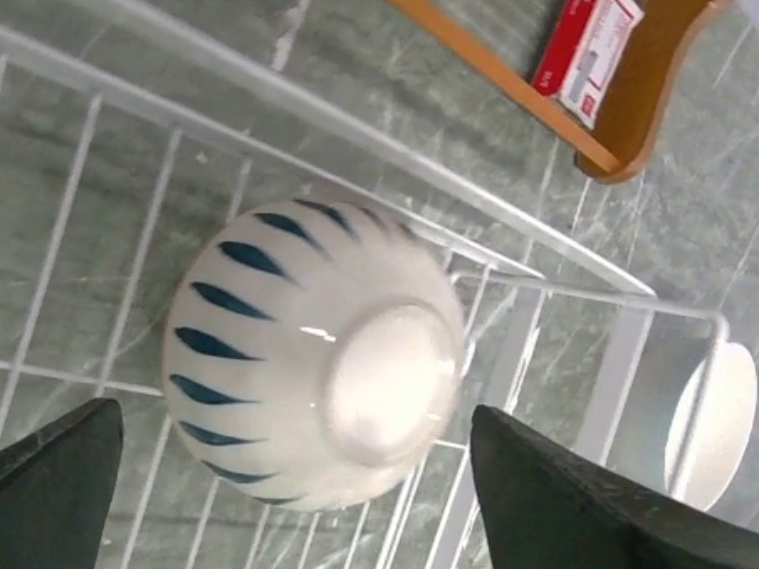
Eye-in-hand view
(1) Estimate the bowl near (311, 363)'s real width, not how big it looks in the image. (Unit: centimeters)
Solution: Maybe 9.7 cm.
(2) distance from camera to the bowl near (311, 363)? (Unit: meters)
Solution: Approximately 0.191 m.
